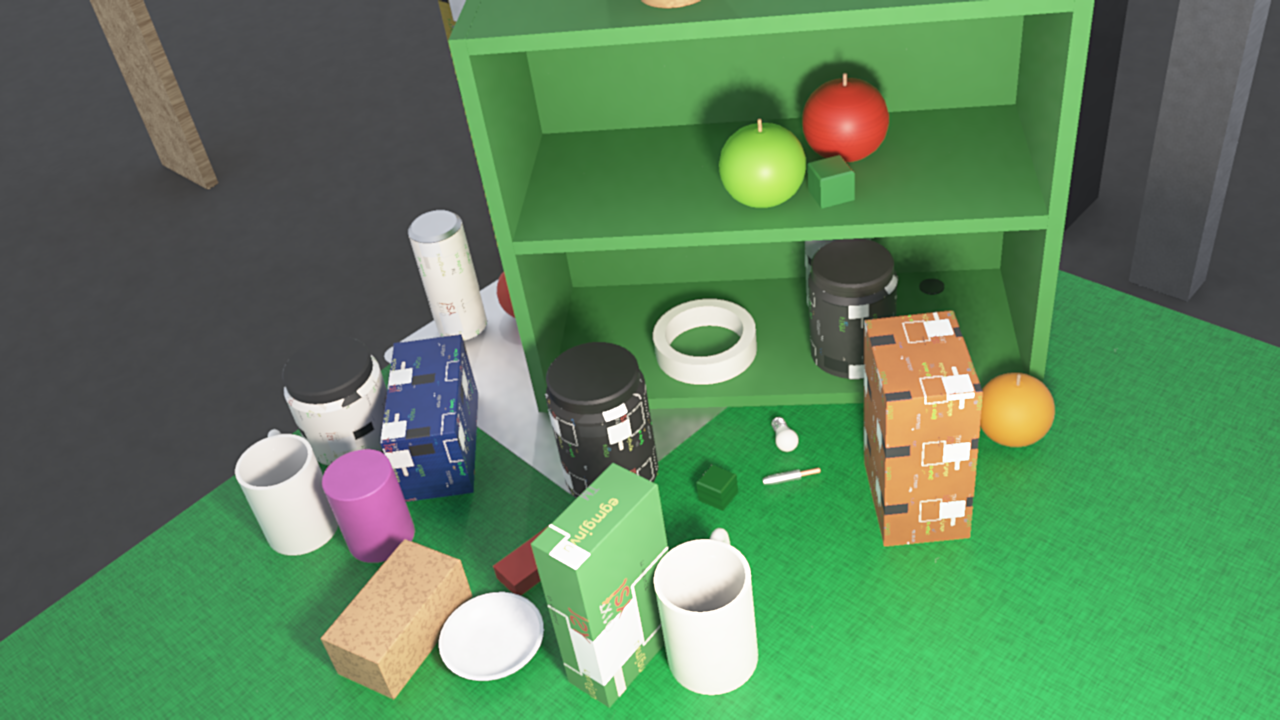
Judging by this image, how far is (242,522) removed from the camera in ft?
3.59

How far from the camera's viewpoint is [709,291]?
1.25 m

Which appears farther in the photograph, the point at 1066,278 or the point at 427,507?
the point at 1066,278

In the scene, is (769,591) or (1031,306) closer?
(769,591)

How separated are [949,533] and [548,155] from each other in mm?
496

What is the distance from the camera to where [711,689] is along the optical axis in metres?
0.90

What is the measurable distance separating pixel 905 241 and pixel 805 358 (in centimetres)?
16.8

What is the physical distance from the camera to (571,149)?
3.701 feet

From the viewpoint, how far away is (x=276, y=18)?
4232 millimetres

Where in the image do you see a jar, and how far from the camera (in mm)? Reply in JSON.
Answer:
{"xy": [336, 397], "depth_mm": 1077}

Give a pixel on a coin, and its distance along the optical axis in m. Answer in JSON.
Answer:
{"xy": [931, 286], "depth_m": 1.204}

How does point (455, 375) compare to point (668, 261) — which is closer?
point (455, 375)

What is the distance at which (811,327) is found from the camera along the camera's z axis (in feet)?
3.65

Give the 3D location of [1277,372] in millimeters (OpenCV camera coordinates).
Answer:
(572, 11, 1079)

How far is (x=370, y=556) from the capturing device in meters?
1.03

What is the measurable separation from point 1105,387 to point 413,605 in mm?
640

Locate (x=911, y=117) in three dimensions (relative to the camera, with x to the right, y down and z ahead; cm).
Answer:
(24.8, -22.1, 109.8)

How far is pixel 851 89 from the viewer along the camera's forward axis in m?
1.01

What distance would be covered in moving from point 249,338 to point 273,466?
1.88 metres
